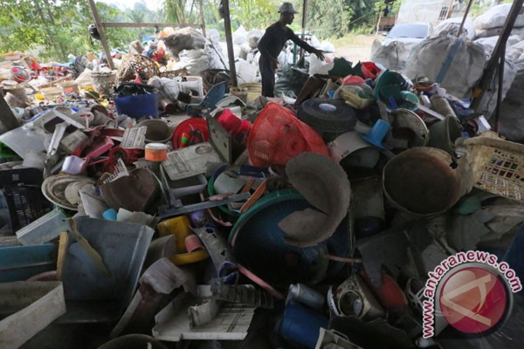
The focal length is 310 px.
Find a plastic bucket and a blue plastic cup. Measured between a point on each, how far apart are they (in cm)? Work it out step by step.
Plastic bucket: pixel (422, 181), depth ≈ 126.2 cm
Blue plastic cup: pixel (377, 133), depth ≈ 132.2 cm
Difference across the image ≈ 25.6 cm
Depth difference = 132.2 - 126.2 = 6.0 cm
Total distance = sqrt(difference across the image^2 + depth difference^2) = sqrt(25.6^2 + 6.0^2) = 26.3 cm
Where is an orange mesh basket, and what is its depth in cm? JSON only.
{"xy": [280, 138], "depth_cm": 130.5}
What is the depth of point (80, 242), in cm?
110.6
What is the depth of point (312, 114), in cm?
133.4
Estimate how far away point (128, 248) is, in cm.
115.7
